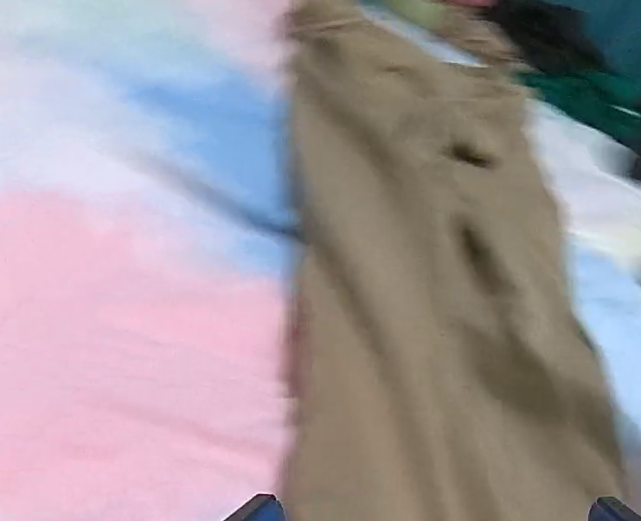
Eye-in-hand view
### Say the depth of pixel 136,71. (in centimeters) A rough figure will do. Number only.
41

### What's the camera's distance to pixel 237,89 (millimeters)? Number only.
452

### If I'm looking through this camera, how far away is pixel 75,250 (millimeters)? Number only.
274

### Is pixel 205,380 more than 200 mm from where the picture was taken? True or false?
true

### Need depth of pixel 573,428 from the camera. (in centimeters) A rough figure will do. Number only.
31

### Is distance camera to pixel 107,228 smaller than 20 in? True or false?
true

